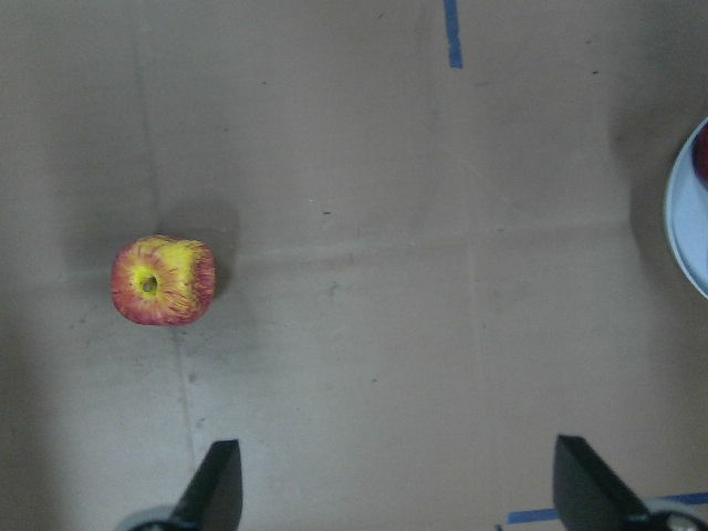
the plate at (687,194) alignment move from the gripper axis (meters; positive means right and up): (0.248, 0.092)
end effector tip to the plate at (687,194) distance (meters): 0.364
